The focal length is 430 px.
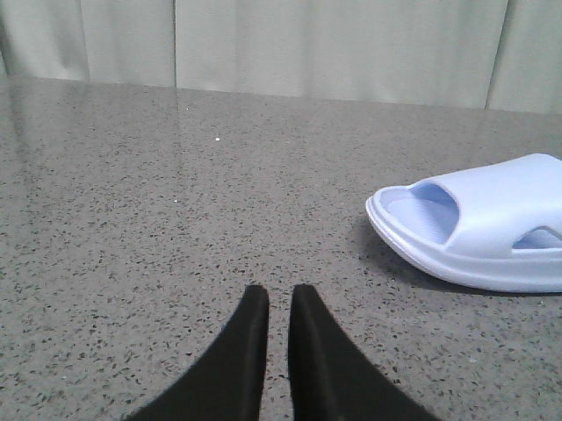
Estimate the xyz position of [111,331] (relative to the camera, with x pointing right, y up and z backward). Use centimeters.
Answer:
(-8.0, -6.5, -20.5)

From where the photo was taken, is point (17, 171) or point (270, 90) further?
point (270, 90)

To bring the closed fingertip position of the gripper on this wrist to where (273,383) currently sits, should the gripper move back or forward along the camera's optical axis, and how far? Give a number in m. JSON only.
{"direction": "forward", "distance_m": 0.069}

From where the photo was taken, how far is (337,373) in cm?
7.4

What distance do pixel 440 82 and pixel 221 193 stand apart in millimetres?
398

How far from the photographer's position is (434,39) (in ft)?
1.866

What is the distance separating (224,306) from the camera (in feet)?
0.736

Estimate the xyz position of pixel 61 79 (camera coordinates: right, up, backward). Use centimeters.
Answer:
(-30.6, 15.8, -60.8)

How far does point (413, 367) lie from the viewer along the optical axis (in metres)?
0.198

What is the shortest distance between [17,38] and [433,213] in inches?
23.29

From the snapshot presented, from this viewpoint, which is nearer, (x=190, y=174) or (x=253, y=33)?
(x=190, y=174)

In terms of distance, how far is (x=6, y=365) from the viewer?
7.26 inches

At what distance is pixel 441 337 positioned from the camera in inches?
8.49

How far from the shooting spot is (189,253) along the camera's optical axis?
0.264 metres

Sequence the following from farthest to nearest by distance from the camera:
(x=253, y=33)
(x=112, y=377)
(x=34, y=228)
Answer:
1. (x=253, y=33)
2. (x=34, y=228)
3. (x=112, y=377)

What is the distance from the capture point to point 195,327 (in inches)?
8.30

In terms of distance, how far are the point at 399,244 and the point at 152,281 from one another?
0.453 ft

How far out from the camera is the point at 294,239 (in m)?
0.285

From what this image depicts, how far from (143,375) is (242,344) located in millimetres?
124

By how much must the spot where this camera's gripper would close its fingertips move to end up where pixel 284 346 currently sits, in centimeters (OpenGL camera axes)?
(0.2, -3.9, -8.8)

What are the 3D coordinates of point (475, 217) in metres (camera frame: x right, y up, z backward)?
(0.108, -0.013, -0.242)

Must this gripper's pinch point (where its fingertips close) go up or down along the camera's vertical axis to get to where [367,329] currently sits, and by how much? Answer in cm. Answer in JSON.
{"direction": "down", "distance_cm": 3.5}

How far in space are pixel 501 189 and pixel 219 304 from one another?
184 millimetres

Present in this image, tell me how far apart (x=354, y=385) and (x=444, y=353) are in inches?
6.19

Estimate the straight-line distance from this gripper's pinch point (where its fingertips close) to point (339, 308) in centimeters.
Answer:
12.1

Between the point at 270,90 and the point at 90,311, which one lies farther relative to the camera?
the point at 270,90

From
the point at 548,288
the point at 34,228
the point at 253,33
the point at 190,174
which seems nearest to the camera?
the point at 548,288
